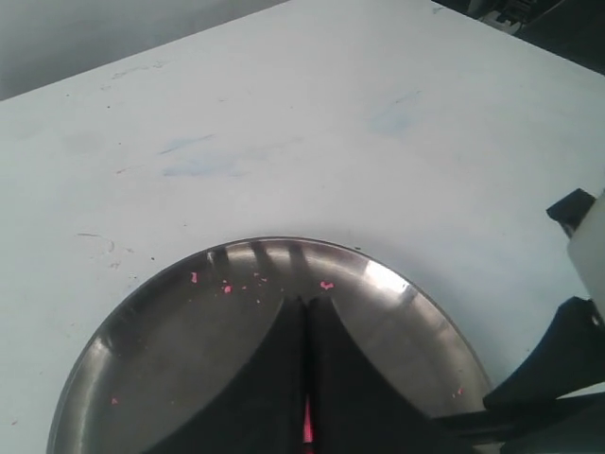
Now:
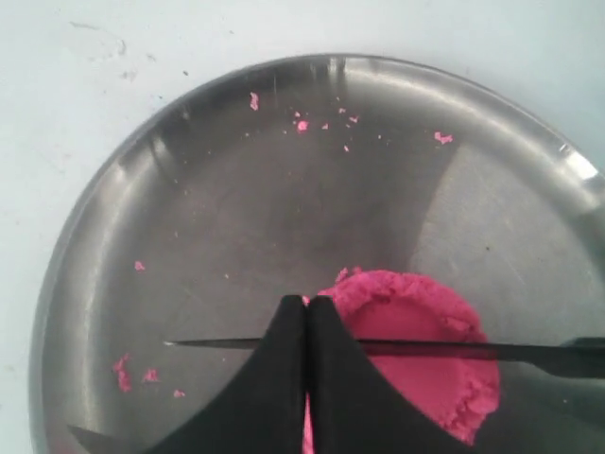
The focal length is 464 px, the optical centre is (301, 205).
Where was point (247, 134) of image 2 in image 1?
[190, 300]
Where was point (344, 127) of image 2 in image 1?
[257, 286]
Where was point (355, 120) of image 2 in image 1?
[265, 280]
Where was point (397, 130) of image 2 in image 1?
[294, 284]
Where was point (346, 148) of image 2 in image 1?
[258, 301]
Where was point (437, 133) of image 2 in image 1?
[322, 283]
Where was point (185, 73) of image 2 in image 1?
[152, 258]
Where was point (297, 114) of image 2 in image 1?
[224, 282]
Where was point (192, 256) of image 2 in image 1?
[150, 391]
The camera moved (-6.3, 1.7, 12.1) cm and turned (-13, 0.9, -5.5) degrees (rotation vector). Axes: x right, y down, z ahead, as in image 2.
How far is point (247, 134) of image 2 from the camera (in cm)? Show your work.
Match in image 1: (190, 300)
Lens distortion: small
Without the rotation = (190, 300) rotated by (13, -0.9, 5.5) degrees = (181, 183)
Shift in x = 181 - 247 = -66 px
Pixels from centre = 181 - 301 = -120 px
Depth = (focal length * move right - pixels from centre * move ahead) / shift = (464 * (-6.3) - (-120) * 12.1) / (-66) = (-2923.2 - (-1452)) / (-66) = -1471.2 / (-66) = 22.3 cm
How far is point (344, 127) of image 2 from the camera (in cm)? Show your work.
Match in image 1: (257, 286)
Lens distortion: small
Without the rotation = (257, 286) rotated by (13, -0.9, 5.5) degrees = (248, 175)
Shift in x = 248 - 344 = -96 px
Pixels from centre = 248 - 301 = -53 px
Depth = (focal length * move right - pixels from centre * move ahead) / shift = (464 * (-6.3) - (-53) * 12.1) / (-96) = (-2923.2 - (-641.3)) / (-96) = -2281.9 / (-96) = 23.8 cm
